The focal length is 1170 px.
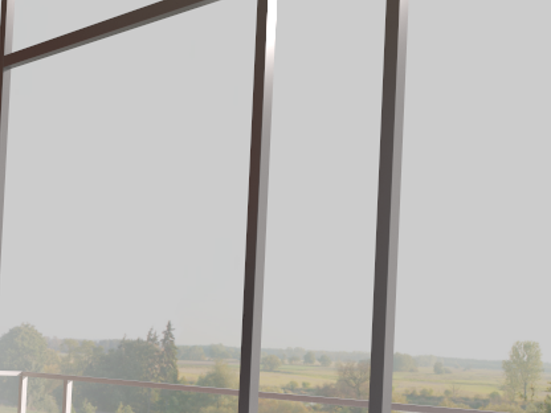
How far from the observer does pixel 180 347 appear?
72.9ft

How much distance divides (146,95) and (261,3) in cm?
1942

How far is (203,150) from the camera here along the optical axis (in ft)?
74.6

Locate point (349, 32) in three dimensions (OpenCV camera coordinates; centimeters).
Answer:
(139, -332, 2311)

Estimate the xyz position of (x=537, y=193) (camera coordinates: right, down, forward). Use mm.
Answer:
(4968, -217, 22856)

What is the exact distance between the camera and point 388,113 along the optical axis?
3.21 meters

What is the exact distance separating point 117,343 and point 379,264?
63.8 ft

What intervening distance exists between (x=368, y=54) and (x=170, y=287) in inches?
232

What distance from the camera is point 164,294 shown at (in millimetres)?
22353

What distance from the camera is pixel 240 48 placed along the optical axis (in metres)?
23.0

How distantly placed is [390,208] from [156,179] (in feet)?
64.4

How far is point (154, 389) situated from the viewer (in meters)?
22.1

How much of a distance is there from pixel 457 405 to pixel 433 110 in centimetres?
566

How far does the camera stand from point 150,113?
74.7ft

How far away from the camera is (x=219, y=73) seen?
22.9 m

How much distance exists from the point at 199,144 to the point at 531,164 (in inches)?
250

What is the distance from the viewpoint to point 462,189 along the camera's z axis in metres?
22.8

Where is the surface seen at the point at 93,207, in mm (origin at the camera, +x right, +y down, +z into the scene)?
(-3501, 9, 22510)
